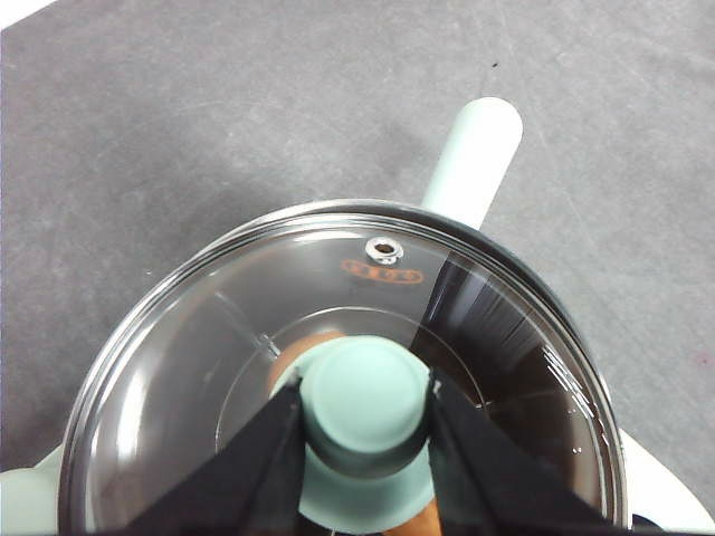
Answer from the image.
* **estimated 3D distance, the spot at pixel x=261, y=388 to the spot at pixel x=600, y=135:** 0.320 metres.
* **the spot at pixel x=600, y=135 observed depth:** 0.380 metres.
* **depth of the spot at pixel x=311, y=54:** 0.395 metres.
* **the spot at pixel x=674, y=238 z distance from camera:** 0.349 metres.
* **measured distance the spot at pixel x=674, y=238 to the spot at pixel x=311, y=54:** 0.296 metres.
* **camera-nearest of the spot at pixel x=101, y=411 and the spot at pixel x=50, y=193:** The spot at pixel x=101, y=411.
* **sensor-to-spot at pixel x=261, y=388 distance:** 0.191 metres.
